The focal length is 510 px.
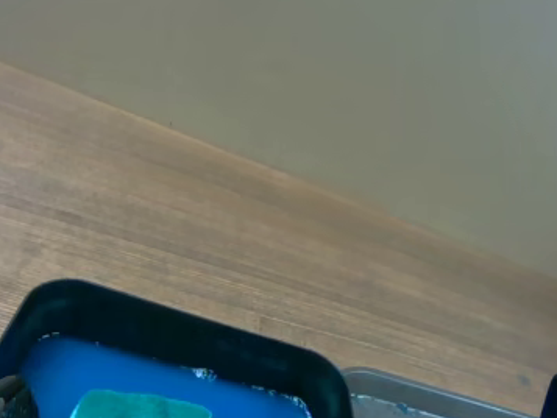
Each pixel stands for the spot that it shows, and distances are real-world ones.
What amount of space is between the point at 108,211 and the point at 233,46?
9.48 inches

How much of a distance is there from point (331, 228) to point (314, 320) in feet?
0.541

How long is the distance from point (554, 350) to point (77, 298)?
1.621 ft

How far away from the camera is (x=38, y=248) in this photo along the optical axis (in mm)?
349

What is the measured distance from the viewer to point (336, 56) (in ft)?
1.833

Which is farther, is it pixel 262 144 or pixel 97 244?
pixel 262 144

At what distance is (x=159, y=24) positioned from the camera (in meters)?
0.540

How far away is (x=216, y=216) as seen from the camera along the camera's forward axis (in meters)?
0.478

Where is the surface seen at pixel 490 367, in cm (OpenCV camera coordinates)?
(19.6, 14.6, 45.6)

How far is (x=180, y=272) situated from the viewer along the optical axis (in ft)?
1.280

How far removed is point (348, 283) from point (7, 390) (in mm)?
407

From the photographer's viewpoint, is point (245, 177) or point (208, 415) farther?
point (245, 177)

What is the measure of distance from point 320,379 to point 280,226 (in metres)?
0.225

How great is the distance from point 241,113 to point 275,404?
36.8cm

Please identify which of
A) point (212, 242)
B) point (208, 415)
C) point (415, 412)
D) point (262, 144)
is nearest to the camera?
point (208, 415)

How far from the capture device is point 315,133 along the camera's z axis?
0.605 metres

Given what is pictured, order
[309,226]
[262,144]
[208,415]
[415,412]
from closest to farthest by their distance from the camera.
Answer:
[208,415] → [415,412] → [309,226] → [262,144]

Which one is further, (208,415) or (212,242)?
(212,242)

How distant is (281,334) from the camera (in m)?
0.377

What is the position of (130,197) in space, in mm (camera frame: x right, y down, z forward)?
(-129, -10, 446)

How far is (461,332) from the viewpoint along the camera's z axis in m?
0.485

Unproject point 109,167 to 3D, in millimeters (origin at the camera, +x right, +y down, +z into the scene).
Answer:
(-156, -38, 473)

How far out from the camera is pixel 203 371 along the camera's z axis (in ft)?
1.004
